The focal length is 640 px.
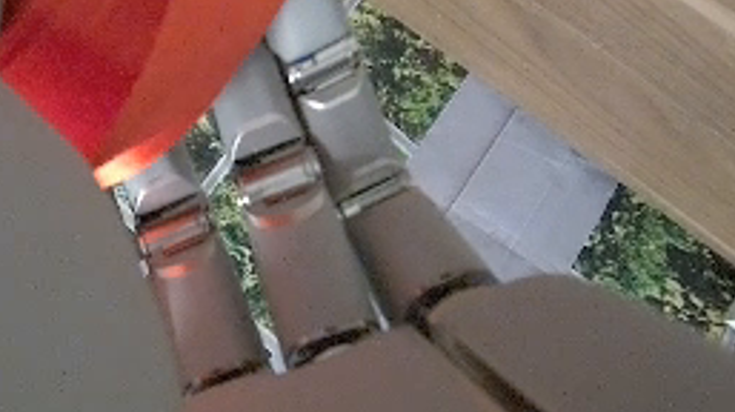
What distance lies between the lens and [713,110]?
1.741ft

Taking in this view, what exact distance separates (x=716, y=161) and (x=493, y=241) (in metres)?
0.15

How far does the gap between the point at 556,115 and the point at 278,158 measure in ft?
1.68

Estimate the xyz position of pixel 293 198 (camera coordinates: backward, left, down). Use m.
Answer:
(-0.123, 0.014, -0.001)

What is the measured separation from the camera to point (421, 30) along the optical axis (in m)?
0.61

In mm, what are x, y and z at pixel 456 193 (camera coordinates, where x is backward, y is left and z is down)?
(-589, -64, -10)

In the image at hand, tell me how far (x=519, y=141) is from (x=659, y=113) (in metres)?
0.10

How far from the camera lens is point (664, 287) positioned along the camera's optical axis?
63.6cm

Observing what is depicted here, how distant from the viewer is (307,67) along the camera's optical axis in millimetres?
132

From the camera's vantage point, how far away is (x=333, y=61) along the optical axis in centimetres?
13.3

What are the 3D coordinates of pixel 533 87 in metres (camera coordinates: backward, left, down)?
(-0.596, -0.121, -0.088)

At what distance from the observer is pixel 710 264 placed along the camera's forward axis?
0.66 m

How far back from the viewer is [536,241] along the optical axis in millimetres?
603

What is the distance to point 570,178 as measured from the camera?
2.079ft

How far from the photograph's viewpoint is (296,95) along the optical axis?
131 mm
